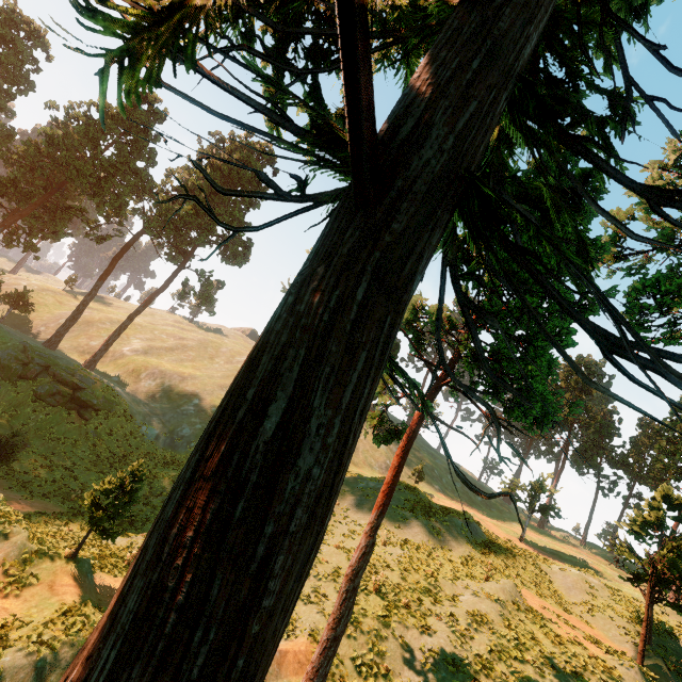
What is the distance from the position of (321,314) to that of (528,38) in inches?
201

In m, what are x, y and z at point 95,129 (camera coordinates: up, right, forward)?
(22.25, -25.84, 35.88)

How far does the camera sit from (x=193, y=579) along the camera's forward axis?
240cm

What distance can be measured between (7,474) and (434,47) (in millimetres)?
32843

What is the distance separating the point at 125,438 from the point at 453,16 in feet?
118

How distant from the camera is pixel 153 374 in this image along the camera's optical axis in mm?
43219

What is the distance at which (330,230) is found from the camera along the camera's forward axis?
12.2 ft

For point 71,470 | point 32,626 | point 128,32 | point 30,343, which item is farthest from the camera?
point 30,343

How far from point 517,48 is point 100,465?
34.0m

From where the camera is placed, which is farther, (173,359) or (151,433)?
(173,359)

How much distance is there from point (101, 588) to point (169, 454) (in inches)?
816

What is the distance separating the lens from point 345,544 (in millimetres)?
21469

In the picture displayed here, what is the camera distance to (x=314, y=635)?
42.9ft

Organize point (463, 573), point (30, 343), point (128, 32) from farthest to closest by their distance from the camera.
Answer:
point (30, 343)
point (463, 573)
point (128, 32)

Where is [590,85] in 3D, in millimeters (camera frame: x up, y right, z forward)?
(7379, 7225, 9859)

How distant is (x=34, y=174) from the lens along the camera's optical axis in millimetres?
39594

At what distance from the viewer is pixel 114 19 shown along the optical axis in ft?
8.05

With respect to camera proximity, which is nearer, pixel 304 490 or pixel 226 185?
pixel 304 490

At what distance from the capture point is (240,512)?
2.53 meters

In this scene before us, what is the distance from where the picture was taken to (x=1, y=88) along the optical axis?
36688mm

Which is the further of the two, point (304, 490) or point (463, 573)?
point (463, 573)

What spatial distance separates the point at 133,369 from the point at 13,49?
3643 cm

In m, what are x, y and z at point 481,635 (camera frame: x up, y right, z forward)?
(-12.82, 6.10, 14.84)
